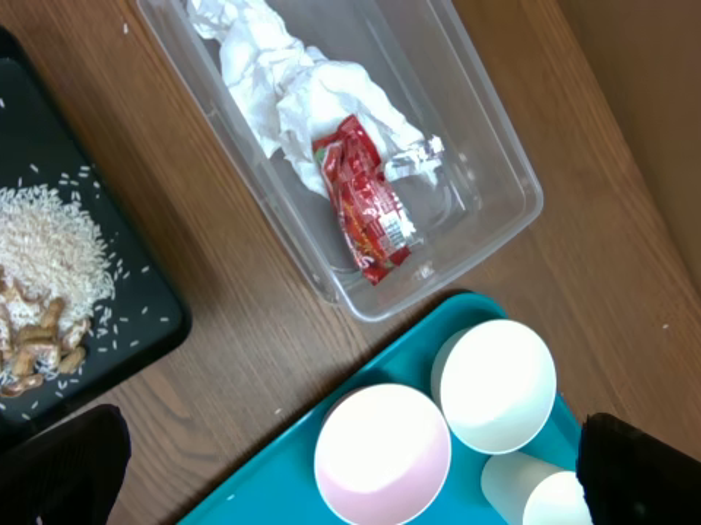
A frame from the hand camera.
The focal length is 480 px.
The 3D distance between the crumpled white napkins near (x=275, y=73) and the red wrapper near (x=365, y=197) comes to 12.2 cm.
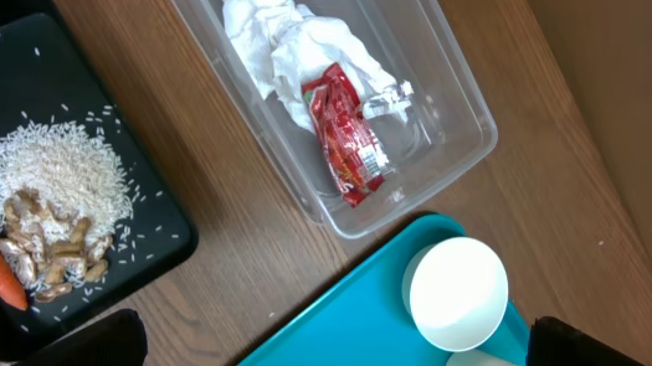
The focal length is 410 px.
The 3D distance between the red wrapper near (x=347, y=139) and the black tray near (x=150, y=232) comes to 20.9 cm.
